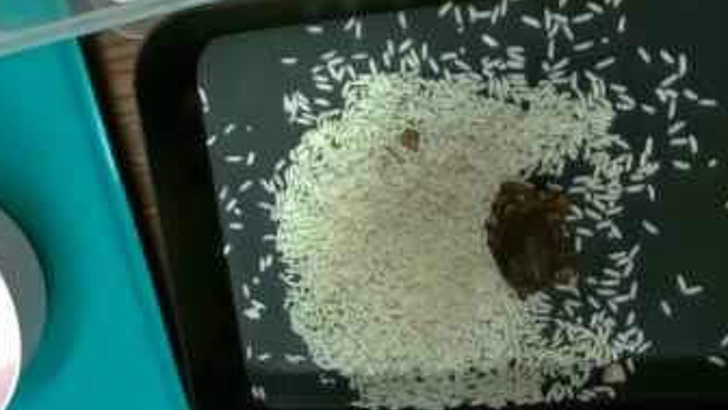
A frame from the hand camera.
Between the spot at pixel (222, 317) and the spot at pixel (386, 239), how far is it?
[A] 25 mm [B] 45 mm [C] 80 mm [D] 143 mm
[C] 80 mm
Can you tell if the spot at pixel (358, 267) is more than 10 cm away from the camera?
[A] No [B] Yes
[B] Yes
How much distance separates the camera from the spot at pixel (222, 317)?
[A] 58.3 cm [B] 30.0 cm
[B] 30.0 cm
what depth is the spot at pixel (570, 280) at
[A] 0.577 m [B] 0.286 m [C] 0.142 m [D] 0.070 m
[B] 0.286 m
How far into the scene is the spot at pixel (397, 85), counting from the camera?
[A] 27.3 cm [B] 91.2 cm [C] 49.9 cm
[A] 27.3 cm
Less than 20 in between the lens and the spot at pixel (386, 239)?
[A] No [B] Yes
[B] Yes
